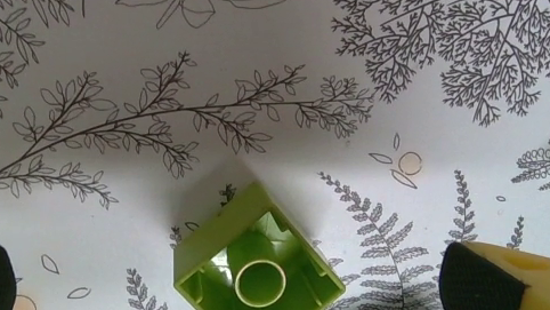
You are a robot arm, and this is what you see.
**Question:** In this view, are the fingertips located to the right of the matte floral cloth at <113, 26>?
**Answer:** yes

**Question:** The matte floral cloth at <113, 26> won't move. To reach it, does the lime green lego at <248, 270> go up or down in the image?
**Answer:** up

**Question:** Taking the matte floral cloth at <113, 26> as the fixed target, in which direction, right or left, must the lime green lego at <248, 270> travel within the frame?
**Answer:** left

